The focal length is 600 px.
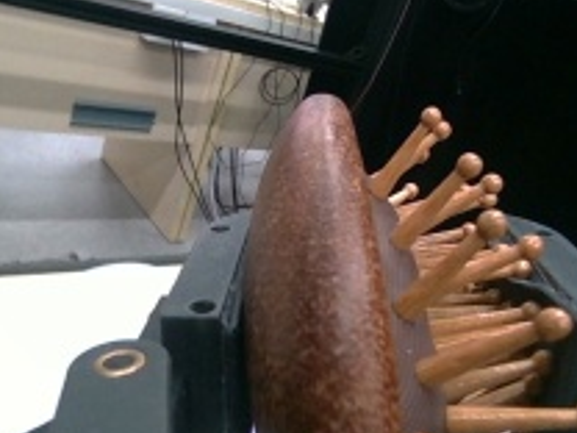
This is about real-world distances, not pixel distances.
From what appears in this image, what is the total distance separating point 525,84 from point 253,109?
0.739 metres

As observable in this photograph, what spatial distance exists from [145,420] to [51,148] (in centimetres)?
218.6

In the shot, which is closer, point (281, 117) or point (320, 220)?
point (320, 220)

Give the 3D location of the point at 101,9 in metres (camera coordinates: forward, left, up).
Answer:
(1.051, 0.320, 0.354)

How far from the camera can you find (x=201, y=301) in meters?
0.085

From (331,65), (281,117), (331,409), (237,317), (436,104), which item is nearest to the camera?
(331,409)

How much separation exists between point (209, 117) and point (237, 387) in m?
1.615

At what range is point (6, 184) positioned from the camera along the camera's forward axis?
1793mm

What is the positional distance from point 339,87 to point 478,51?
0.347 m

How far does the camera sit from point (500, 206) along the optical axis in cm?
141.7

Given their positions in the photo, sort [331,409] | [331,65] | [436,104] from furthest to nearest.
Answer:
[436,104] > [331,65] > [331,409]

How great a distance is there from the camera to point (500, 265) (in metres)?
0.092

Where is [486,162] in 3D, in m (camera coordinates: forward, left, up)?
(1.443, -0.482, 0.131)

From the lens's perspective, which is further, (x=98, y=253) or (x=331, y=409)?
(x=98, y=253)

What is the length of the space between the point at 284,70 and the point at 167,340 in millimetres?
1681

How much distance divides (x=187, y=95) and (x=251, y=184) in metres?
0.430

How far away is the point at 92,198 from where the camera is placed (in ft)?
6.215

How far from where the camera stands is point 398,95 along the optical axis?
4.910 ft

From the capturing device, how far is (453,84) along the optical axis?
1502mm

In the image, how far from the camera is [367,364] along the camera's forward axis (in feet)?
0.220

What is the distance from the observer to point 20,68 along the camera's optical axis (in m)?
1.347

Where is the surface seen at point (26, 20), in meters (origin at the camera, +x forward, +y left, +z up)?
(1.294, 0.550, 0.411)

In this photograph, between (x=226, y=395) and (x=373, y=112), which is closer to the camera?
(x=226, y=395)
